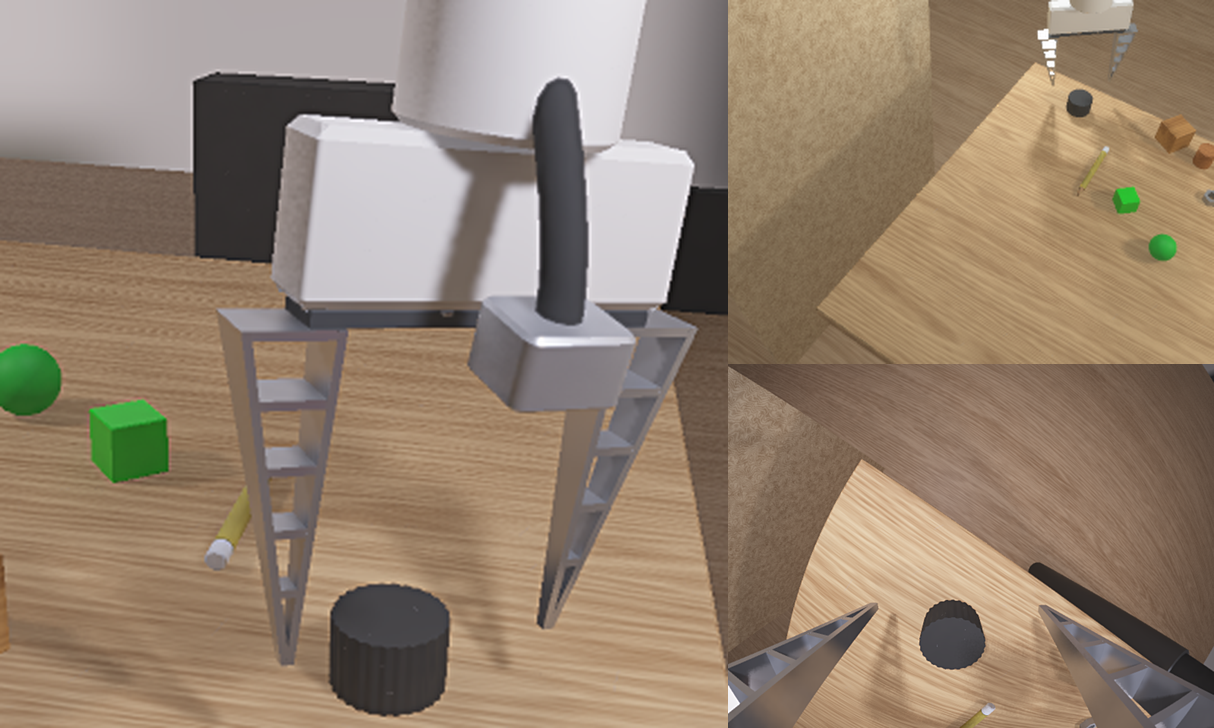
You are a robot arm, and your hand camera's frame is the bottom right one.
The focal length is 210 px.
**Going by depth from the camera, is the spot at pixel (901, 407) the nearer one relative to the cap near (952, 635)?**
no

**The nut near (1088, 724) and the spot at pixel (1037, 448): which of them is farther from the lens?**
spot at pixel (1037, 448)

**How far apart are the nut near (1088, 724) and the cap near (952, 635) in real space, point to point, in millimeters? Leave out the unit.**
290

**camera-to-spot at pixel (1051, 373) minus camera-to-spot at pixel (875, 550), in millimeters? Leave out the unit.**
668

